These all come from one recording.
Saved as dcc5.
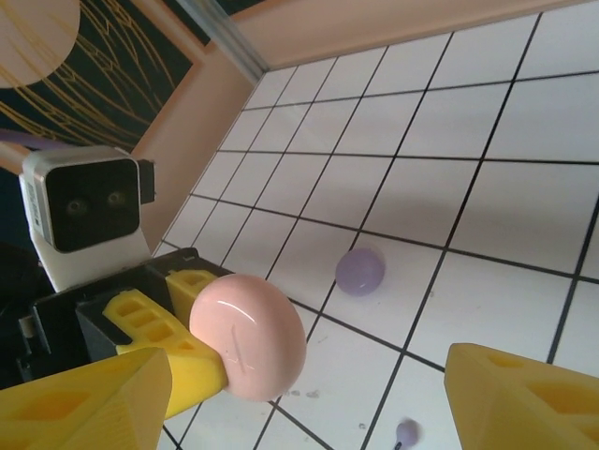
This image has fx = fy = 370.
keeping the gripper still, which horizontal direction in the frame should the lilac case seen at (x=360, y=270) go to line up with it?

left

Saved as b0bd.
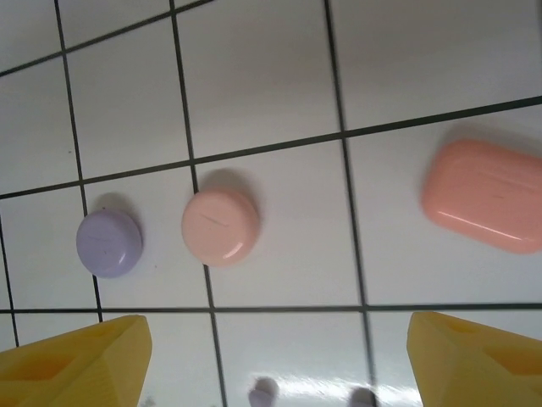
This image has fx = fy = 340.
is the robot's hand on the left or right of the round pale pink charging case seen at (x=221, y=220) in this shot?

right

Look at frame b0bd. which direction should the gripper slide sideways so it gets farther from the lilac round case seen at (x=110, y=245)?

right

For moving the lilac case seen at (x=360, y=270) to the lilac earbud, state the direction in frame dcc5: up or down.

down

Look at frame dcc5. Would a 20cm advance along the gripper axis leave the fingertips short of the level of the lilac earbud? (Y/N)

N

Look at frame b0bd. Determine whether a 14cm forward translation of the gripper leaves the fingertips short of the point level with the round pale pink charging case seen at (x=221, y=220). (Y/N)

N

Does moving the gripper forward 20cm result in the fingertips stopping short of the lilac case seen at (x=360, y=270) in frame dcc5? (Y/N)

Y

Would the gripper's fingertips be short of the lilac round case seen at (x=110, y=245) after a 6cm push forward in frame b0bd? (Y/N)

Y

